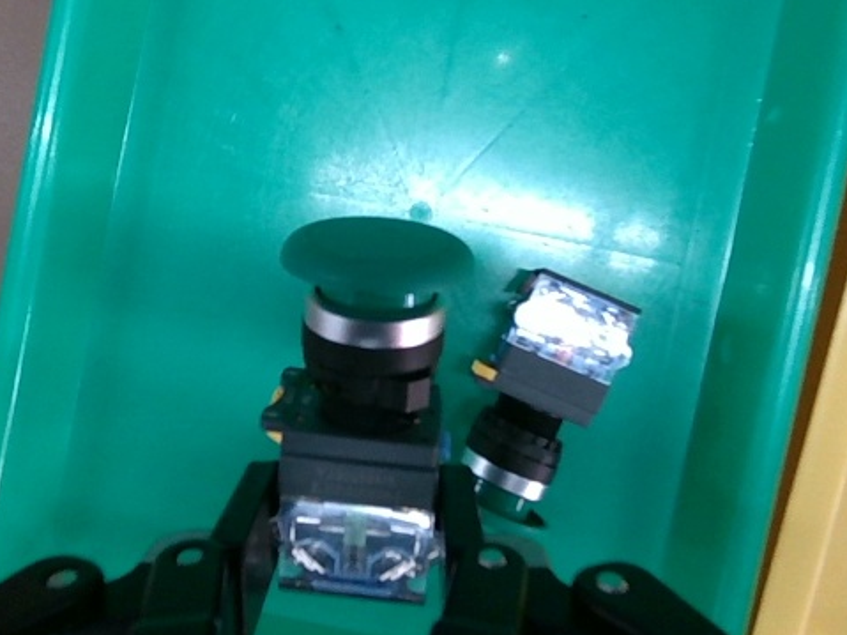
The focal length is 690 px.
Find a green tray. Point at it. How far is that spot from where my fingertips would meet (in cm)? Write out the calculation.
Where the fingertips would meet: pixel (362, 506), depth ≈ 16.4 cm
Green tray: pixel (577, 50), depth ≈ 23.2 cm
Forward = object depth − fingertip depth = 23.2 − 16.4 = 6.8 cm
Right of the fingertips ≈ 6.9 cm
Down from the fingertips ≈ -13.0 cm
Straight-line distance = √(forward² + right² + down²) = √(6.8² + 6.9² + (-13.0)²) = 16.2 cm
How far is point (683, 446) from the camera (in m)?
0.23
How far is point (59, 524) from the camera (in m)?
0.24
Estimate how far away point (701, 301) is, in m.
0.23
